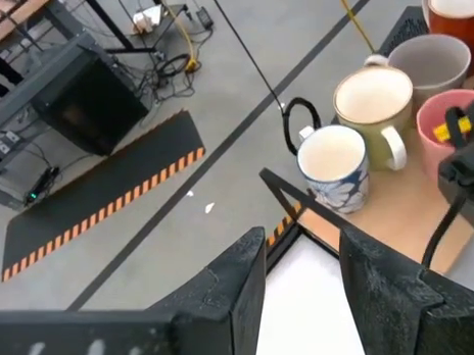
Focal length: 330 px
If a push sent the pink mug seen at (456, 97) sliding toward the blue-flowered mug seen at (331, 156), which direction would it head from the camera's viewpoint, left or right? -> left
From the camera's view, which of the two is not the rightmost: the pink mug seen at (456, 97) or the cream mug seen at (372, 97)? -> the cream mug
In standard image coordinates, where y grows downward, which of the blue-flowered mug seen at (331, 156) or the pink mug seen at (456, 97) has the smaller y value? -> the pink mug
